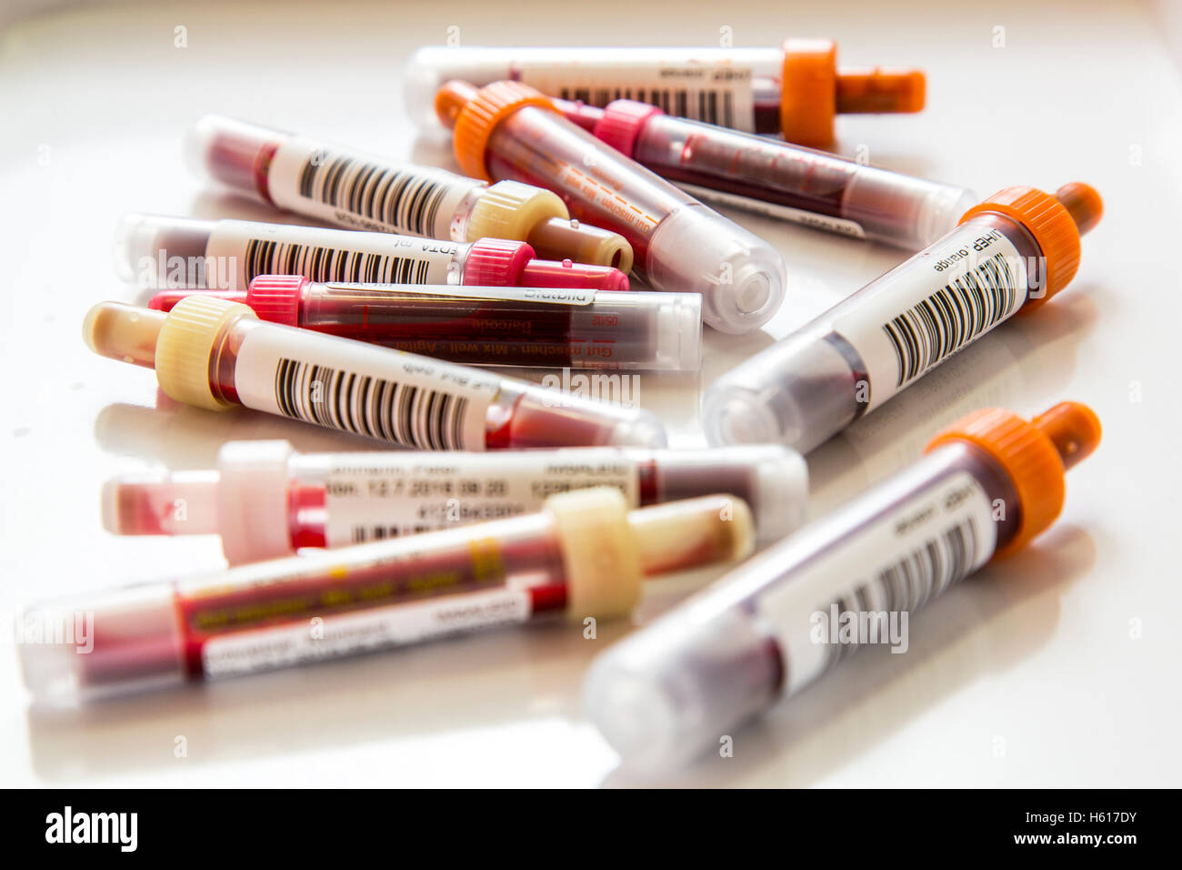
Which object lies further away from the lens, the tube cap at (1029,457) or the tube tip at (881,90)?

The tube tip is the farther one.

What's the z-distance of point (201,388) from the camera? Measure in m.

Its depth is about 0.285 m.

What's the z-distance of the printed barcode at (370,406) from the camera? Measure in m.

The printed barcode at (370,406) sits about 0.278 m away.

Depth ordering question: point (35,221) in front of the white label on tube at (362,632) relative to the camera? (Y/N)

N

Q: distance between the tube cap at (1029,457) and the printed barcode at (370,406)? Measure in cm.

Around 9.2 cm.

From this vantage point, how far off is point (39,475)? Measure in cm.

Roughly 28.1 cm.

